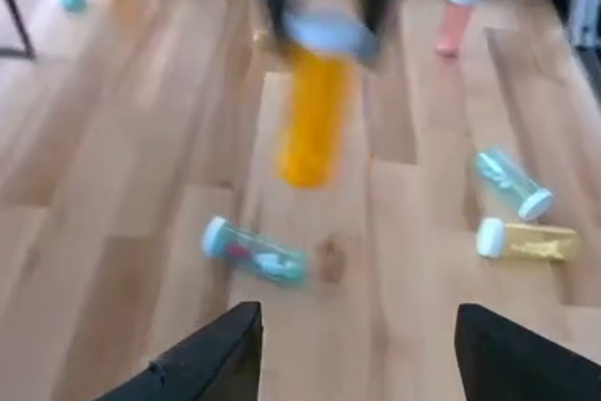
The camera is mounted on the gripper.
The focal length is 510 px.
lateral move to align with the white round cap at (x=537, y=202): 6 inches right
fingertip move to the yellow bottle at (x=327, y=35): 0 inches left, 2 inches up, 4 inches forward
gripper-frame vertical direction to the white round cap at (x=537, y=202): down
